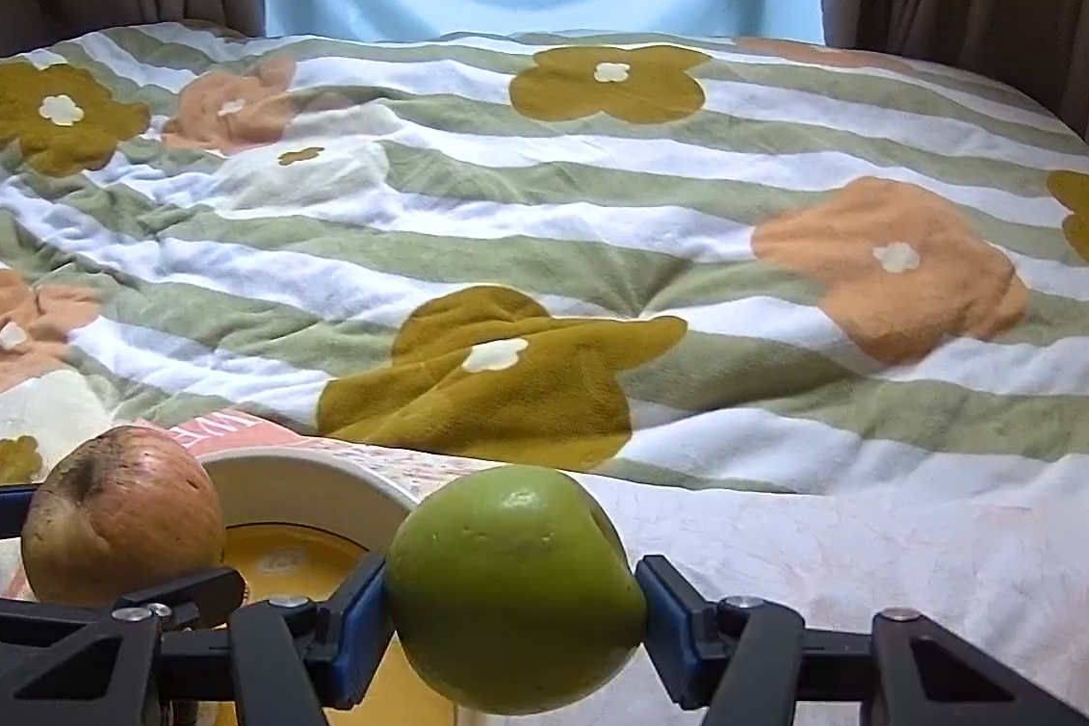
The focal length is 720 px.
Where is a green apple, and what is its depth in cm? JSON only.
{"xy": [514, 586], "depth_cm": 11.4}
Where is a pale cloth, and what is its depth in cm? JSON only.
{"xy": [935, 569], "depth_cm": 23.9}
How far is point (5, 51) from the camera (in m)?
1.06
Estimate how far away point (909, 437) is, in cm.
50.8
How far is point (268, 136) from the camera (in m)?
0.94
